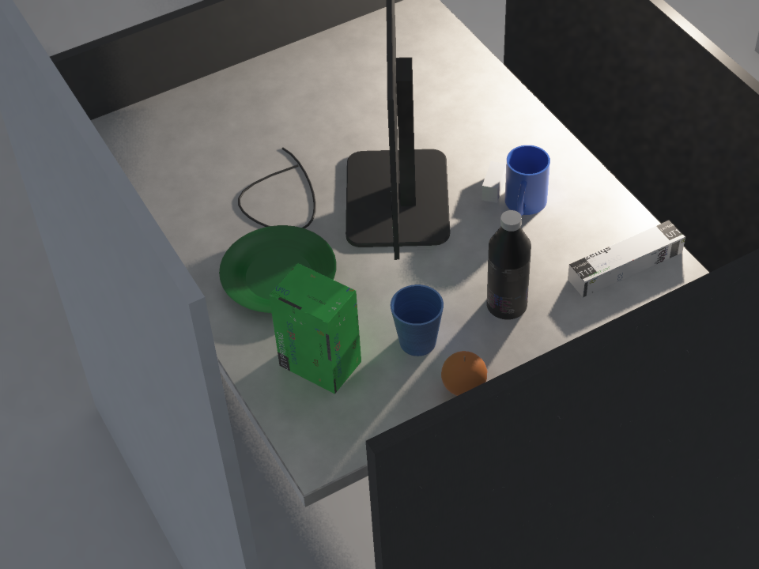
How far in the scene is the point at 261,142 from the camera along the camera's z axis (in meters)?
2.434

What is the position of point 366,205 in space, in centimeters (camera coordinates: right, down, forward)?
(-2.2, -13.0, 230.9)

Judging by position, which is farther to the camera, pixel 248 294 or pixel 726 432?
pixel 248 294

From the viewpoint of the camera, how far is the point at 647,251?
218.3 centimetres

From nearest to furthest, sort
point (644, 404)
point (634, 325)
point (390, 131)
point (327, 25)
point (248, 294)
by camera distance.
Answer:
point (634, 325), point (644, 404), point (390, 131), point (248, 294), point (327, 25)

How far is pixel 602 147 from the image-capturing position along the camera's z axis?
108.13 inches

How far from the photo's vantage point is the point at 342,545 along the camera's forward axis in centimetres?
279.8

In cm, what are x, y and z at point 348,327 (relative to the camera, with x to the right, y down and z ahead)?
(-4.5, 6.2, 201.1)

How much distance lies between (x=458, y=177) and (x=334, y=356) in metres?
0.493

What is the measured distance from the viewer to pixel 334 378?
2.044 metres

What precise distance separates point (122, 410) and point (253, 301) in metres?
0.538

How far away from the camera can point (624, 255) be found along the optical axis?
2.179 m

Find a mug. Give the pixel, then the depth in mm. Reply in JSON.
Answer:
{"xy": [526, 179], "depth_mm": 2235}

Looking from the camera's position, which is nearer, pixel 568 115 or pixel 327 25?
pixel 327 25

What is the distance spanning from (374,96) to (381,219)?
1.031 feet

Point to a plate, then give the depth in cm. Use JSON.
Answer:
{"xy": [271, 262], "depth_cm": 224.1}

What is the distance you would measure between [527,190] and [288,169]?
417 mm

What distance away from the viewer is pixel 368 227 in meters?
2.276

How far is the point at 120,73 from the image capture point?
2.453 metres
